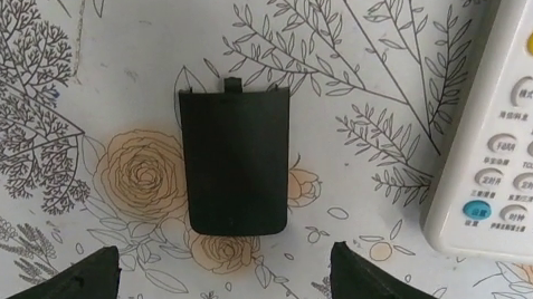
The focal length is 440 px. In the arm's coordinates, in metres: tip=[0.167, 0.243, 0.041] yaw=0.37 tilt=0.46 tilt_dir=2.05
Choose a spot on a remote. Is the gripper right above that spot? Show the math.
Remote: at (504, 203)
Going straight down, the gripper lands at: (228, 224)
Offset right in the image ~ 0.091 m
Offset up in the image ~ 0.019 m
Image right, in the arm's axes = (cos(yaw), sin(yaw)) = (cos(0.37), sin(0.37)) = (0.932, 0.362)
Image up, in the arm's axes = (-sin(yaw), cos(yaw)) = (-0.362, 0.932)
Move = offset right * image right + offset up * image up = 0.091 * (0.932, 0.362) + 0.019 * (-0.362, 0.932) = (0.078, 0.051) m
New position = tip + move = (0.167, 0.243) + (0.078, 0.051) = (0.245, 0.294) m
Length of the move = sqrt(0.078**2 + 0.051**2) = 0.093 m
Lined up (within 0.02 m)? 0.093 >= 0.02, so no
